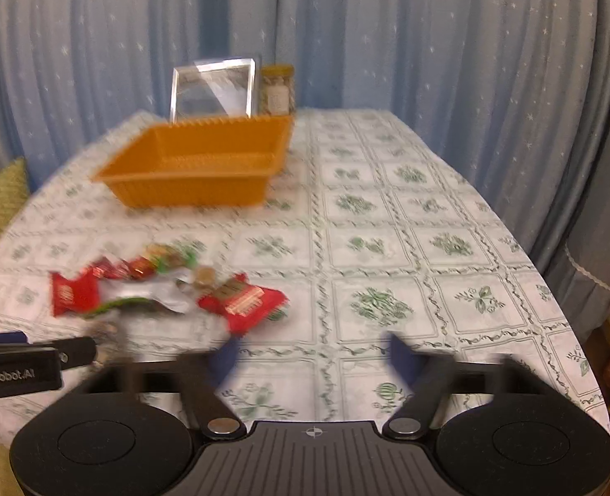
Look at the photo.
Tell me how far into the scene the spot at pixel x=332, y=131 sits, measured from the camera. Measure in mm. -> roughly 624 millimetres
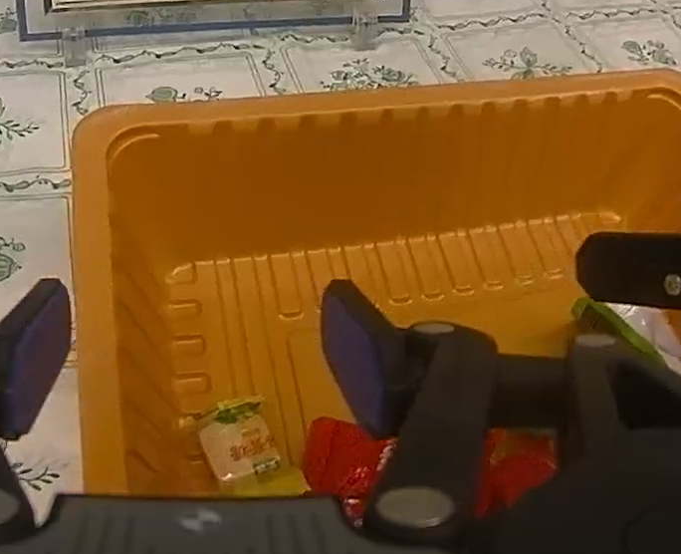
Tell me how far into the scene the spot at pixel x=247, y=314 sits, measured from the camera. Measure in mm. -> roughly 287 millimetres
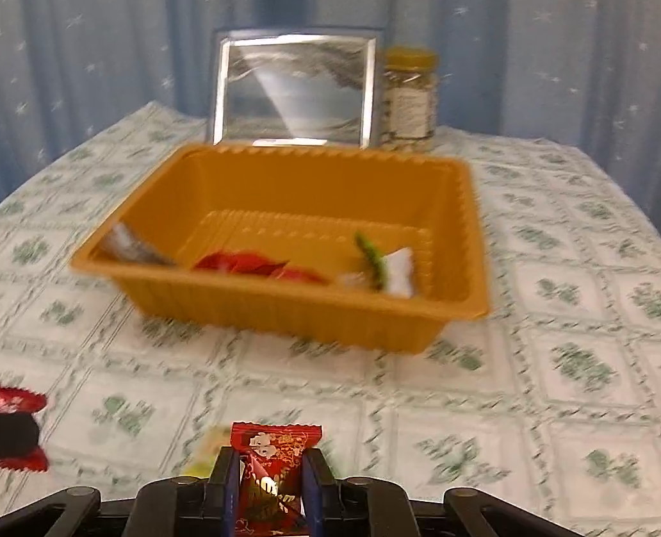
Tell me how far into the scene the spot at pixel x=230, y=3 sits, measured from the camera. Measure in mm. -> roughly 714 millimetres
